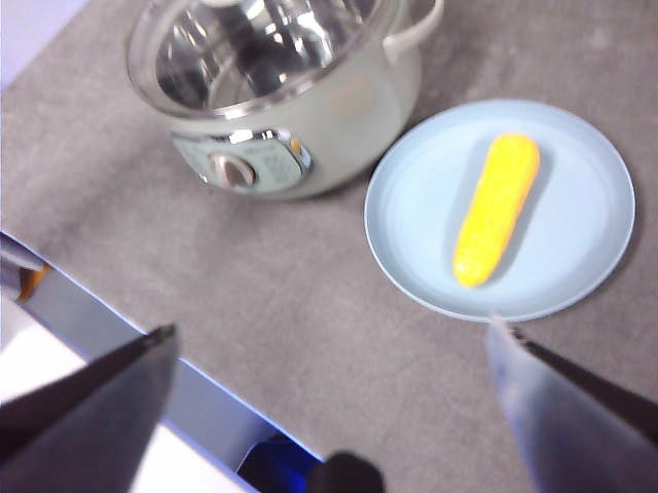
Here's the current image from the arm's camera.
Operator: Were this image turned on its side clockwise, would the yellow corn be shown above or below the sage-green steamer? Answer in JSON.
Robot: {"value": "below"}
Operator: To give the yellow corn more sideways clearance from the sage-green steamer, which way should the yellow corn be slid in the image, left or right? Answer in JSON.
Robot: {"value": "right"}
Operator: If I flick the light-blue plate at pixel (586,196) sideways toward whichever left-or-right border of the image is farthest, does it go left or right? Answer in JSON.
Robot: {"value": "left"}
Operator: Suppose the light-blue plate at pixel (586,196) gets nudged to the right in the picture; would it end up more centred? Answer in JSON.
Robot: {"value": "no"}
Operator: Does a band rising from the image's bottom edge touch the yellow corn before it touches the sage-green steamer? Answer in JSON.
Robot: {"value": "yes"}
